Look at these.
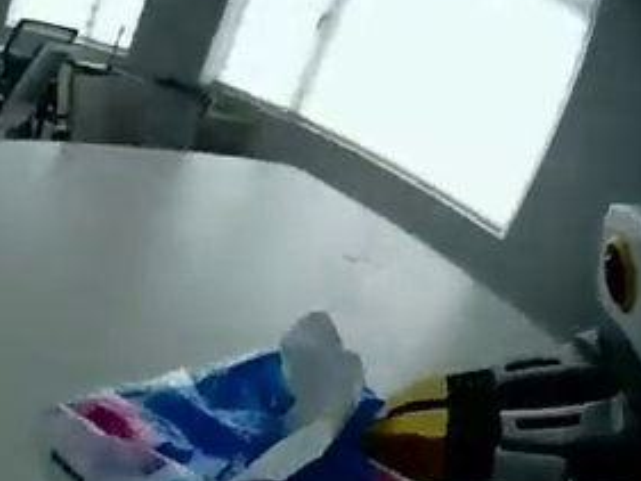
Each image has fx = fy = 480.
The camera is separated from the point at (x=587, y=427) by sixteen centimetres.
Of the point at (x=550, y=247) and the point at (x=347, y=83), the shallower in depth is the point at (x=550, y=247).
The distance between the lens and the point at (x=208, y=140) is two hundred forty-six centimetres.
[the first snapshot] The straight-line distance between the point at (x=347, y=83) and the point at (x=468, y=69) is sixty-four centimetres.
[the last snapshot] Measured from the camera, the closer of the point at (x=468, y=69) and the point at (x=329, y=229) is the point at (x=329, y=229).
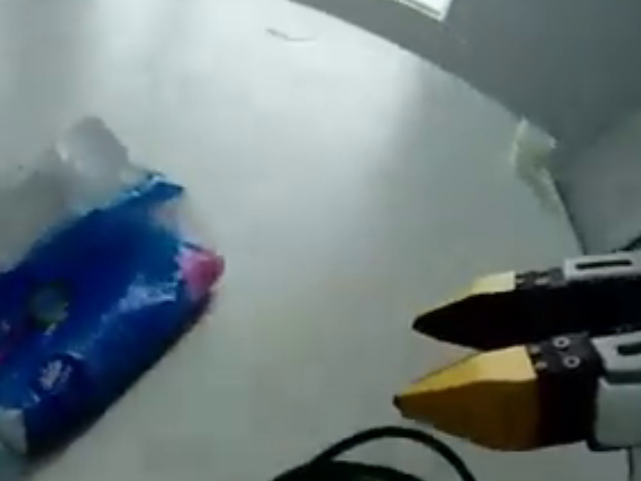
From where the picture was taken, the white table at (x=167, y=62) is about forty-eight centimetres away.
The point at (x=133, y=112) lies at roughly thirty-seven centimetres from the camera.
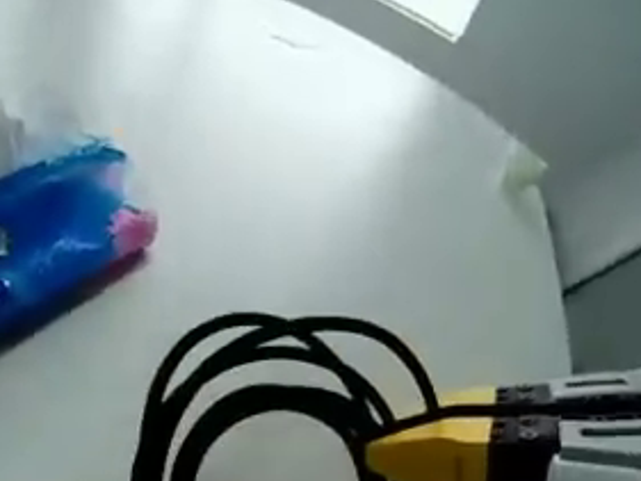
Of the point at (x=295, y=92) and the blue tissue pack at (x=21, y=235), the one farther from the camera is the point at (x=295, y=92).
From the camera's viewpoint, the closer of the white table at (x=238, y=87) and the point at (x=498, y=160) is the white table at (x=238, y=87).
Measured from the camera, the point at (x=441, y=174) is fifty-five centimetres away.
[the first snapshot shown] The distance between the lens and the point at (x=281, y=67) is two hundred sixty-one centimetres.
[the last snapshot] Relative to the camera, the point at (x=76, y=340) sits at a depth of twenty centimetres.
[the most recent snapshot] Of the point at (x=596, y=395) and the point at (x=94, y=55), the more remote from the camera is the point at (x=94, y=55).
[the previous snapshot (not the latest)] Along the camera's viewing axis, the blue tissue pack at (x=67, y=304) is eighteen centimetres out.
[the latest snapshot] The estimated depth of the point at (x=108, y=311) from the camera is twenty-two centimetres.
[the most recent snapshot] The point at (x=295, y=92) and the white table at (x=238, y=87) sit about eight centimetres from each other.
